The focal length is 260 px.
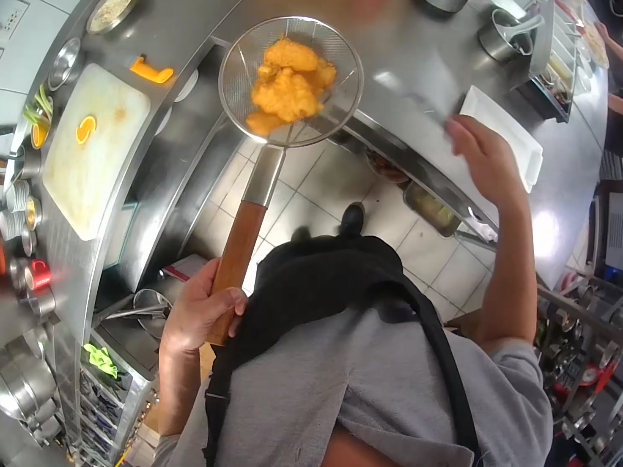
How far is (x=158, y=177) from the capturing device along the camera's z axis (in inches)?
33.44

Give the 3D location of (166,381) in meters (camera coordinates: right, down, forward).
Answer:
(-0.194, 0.203, 0.271)

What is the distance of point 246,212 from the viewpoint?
0.342 metres

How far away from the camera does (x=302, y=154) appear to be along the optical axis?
1.248m

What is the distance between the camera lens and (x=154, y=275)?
0.977m

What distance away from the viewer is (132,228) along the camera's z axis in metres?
0.859

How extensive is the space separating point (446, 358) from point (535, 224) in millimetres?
585

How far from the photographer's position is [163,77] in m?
0.409

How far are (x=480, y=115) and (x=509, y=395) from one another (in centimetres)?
47.6

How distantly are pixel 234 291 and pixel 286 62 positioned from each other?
1.112 feet

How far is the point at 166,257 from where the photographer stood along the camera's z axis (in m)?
1.102

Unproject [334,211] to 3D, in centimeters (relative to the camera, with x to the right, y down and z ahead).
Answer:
(11.4, -11.2, 129.6)

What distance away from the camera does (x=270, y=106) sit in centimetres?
36.8

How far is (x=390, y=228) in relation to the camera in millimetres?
1296

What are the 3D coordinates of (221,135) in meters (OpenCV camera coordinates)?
(-0.427, -0.466, 1.127)
